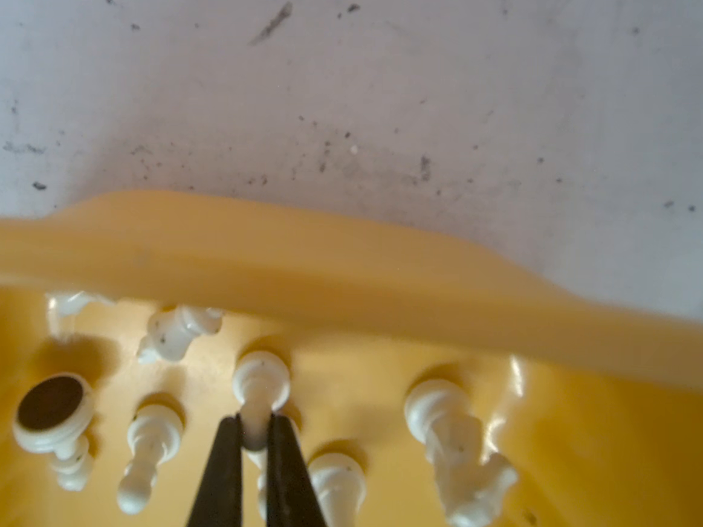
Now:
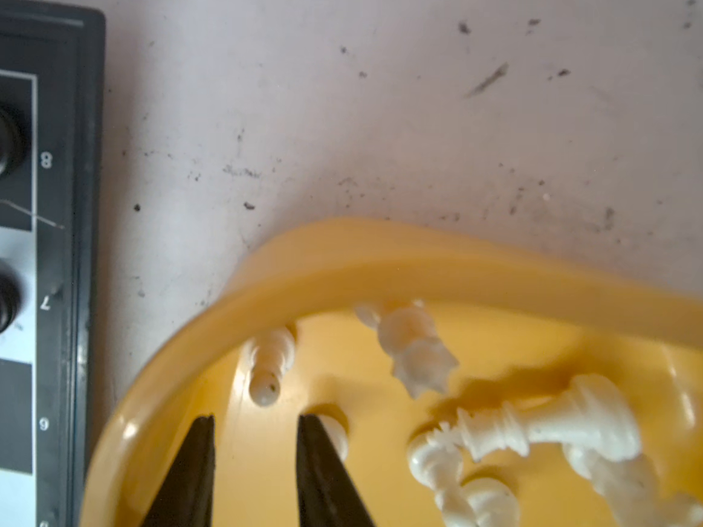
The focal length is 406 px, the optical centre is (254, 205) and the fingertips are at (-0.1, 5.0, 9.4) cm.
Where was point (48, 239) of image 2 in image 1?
out of view
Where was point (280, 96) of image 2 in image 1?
[49, 59]
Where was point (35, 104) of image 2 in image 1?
out of view
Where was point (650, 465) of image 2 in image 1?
[478, 427]
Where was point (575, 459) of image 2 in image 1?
[413, 423]
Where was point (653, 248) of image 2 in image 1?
[476, 196]
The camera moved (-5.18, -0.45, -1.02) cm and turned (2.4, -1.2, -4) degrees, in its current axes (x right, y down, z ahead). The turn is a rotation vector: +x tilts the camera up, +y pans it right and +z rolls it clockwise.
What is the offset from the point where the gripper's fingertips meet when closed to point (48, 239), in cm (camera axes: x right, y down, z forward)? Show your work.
In image 1: out of view, so can't triangulate
Depth ~ 10.2 cm
Right of the camera = (x - centre x) * depth / focal length = (48 - 254) * 10.2 / 406 = -5.2 cm
Down from the camera = (y - centre y) * depth / focal length = (239 - 205) * 10.2 / 406 = 0.9 cm
Offset = (right, down, depth) - fingertips = (-5.2, 0.9, 10.2) - (-0.1, 5.0, 9.4) = (-5.1, -4.1, 0.8) cm
Between the fingers? no
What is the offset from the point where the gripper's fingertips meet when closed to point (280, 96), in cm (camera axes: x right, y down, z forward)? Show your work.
In image 1: (49, 59)
Lens distortion: small
With the camera's turn undone = (49, 59) rotated by (-2.4, 1.2, 4) degrees = (72, 66)
Shift in x = 72 - 280 = -208 px
Pixels from centre = 72 - 254 = -182 px
Depth = (focal length * move right - pixels from centre * move ahead) / shift = (406 * (-5.18) - (-182) * (-1.02)) / (-208) = (-2103.08 - 185.64) / (-208) = -2288.72 / (-208) = 11.0 cm
Right of the camera ~ 0.7 cm
Down from the camera ~ -2.8 cm
Offset = (right, down, depth) - fingertips = (0.7, -2.8, 11.0) - (-0.1, 5.0, 9.4) = (0.8, -7.8, 1.6) cm
Between the fingers? no
